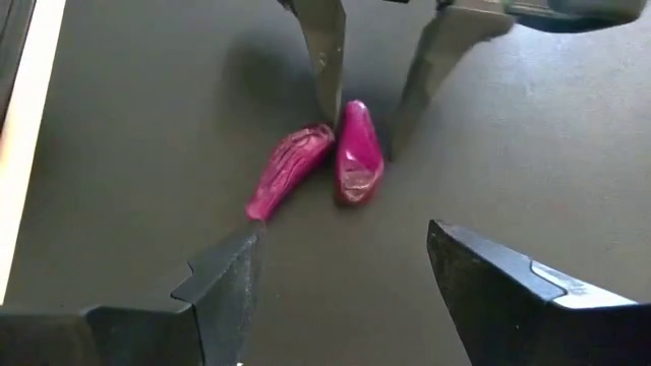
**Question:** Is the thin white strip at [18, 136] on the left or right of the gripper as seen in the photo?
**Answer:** left

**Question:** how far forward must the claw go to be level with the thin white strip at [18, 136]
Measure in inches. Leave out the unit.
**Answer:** 3.3

